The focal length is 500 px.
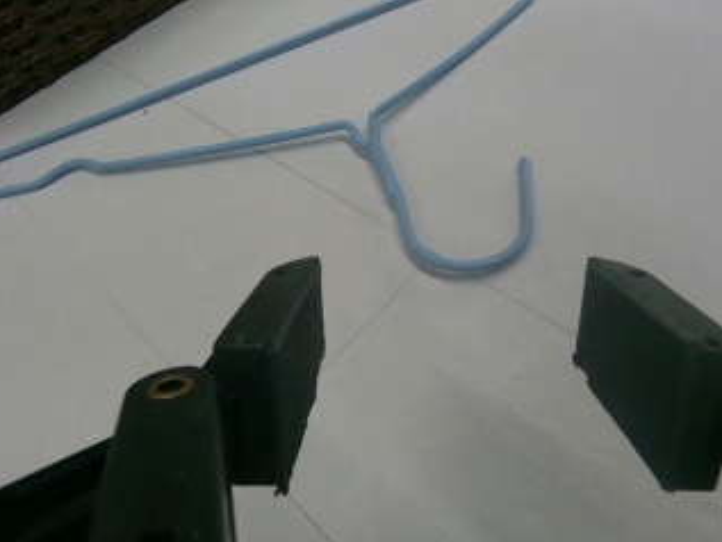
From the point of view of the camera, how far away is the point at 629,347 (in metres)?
0.080

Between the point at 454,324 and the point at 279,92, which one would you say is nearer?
the point at 454,324

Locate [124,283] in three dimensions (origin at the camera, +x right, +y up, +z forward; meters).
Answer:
(-0.096, -0.005, 0.210)

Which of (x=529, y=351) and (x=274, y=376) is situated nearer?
(x=274, y=376)

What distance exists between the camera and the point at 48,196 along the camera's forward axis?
257mm

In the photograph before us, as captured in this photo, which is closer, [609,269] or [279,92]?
[609,269]

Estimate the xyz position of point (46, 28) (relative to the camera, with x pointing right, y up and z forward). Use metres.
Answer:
(-0.187, 0.145, 0.312)

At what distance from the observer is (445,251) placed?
18.1 centimetres

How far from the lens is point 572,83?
219 millimetres

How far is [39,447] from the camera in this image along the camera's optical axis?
0.571 ft

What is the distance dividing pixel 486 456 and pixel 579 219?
0.304 ft

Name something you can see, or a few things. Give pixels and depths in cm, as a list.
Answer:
- hook [465,267]: 17.2 cm

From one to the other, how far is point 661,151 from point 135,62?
30.2cm

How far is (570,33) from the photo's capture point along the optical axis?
240mm

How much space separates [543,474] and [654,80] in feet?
0.587

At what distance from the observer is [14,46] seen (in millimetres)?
306

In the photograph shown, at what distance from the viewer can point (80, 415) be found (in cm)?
17.7

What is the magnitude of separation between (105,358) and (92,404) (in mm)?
17
